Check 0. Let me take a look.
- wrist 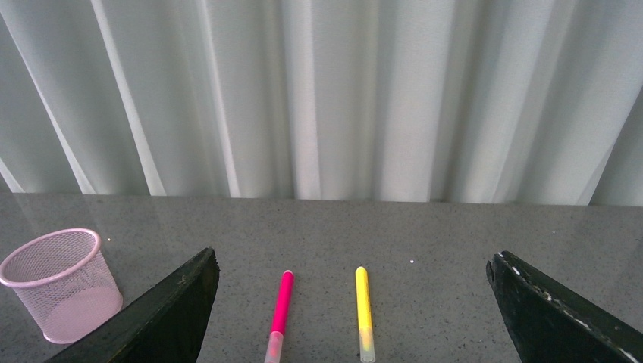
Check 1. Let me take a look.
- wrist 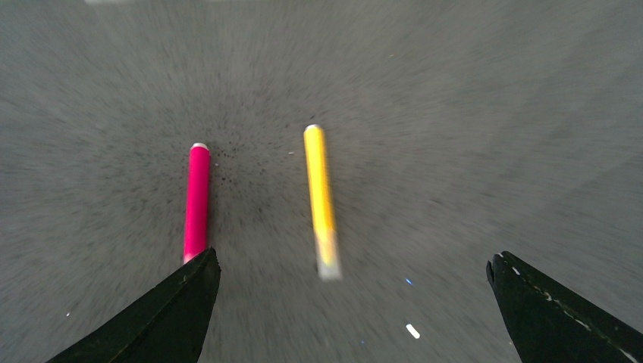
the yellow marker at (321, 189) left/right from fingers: left by 0.009 metres
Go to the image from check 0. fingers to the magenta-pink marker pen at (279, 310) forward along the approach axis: 0.198 metres
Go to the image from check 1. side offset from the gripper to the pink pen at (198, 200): left by 0.110 metres
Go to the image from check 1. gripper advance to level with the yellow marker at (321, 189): 0.162 metres
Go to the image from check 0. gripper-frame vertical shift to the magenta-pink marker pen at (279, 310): down by 0.260 metres
